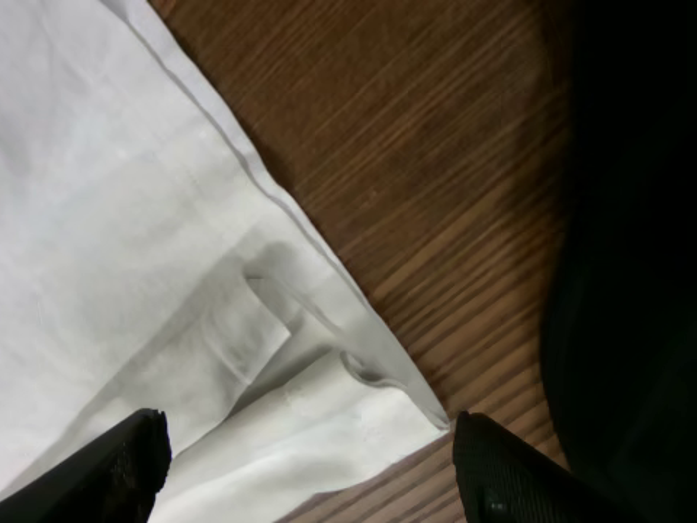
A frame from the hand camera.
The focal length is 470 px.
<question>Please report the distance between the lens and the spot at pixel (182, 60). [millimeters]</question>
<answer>159 millimeters or so.</answer>
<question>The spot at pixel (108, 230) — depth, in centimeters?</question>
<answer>Around 18 centimeters.</answer>
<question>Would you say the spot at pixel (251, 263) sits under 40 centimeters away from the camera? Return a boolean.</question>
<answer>true</answer>
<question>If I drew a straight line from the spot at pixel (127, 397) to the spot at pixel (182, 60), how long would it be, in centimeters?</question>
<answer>approx 14 centimeters</answer>
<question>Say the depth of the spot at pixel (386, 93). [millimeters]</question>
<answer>It's about 158 millimeters away.</answer>
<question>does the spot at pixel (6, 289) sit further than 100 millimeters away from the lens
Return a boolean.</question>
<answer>true</answer>
